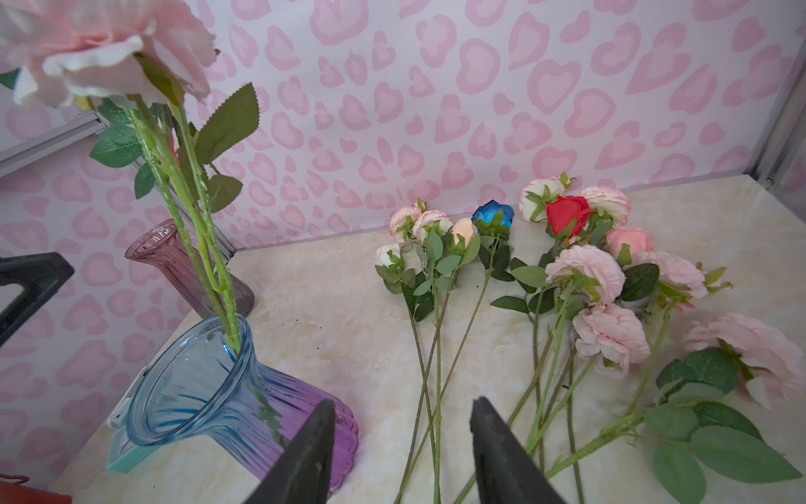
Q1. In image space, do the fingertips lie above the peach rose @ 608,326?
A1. No.

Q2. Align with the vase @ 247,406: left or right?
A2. From what I can see, left.

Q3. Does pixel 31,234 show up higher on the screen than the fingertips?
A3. Yes.

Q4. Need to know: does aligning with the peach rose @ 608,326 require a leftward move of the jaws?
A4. No

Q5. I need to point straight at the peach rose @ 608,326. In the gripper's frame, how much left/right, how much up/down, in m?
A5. Move 0.220 m right and 0.108 m down.

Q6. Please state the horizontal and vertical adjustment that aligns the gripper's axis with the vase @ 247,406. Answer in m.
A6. It's 0.120 m left and 0.117 m down in the gripper's frame.

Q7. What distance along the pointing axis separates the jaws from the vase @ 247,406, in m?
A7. 0.090 m in the pointing direction.

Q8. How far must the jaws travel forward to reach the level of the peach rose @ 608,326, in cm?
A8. Around 16.7 cm forward.

